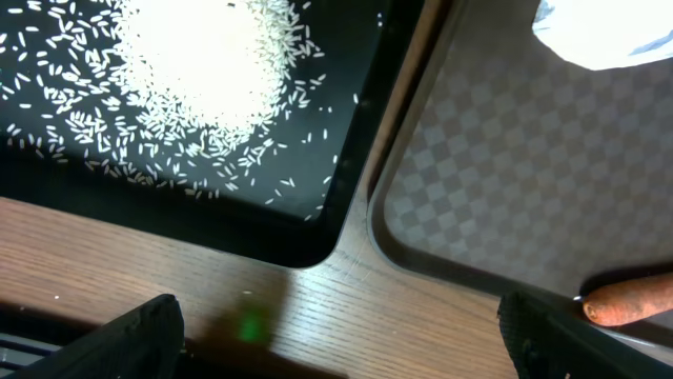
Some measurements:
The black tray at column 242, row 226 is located 153mm from the end effector's fingertips.
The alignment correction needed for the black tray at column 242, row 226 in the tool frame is 66mm to the left and 53mm down.
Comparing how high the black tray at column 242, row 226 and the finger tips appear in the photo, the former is higher.
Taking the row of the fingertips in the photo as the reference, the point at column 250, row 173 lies above it.
